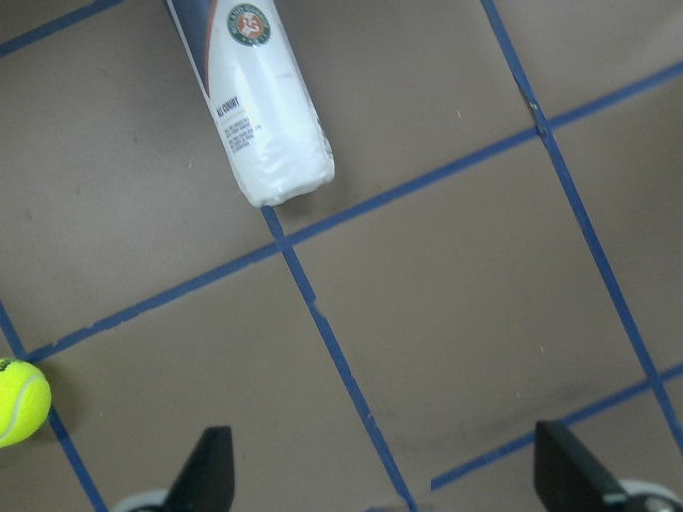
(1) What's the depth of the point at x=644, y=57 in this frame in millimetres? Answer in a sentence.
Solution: That's 420 millimeters.
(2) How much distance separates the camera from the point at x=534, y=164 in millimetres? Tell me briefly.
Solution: Maybe 420 millimeters.
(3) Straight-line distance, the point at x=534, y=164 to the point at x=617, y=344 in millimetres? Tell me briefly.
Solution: Just about 171 millimeters.
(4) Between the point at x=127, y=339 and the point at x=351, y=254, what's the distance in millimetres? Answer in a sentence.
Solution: I'd say 200 millimeters.
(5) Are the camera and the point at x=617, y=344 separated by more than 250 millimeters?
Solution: yes
